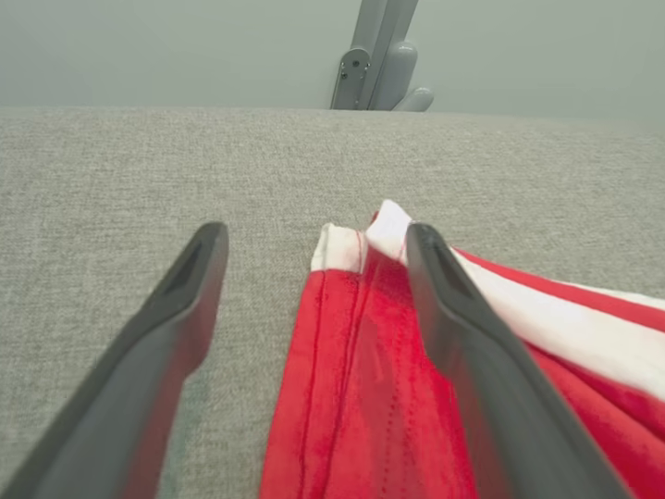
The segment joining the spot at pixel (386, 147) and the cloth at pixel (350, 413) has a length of fourteen centimetres.
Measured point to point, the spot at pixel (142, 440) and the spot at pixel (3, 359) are eight centimetres apart.
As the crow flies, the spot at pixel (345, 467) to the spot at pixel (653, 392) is eight centimetres.
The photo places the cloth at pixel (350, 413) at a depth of twelve centimetres.
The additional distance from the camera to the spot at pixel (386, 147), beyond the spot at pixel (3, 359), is ten centimetres.
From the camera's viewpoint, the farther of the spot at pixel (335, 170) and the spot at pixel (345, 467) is the spot at pixel (335, 170).
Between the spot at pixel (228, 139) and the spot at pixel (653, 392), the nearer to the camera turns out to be the spot at pixel (653, 392).
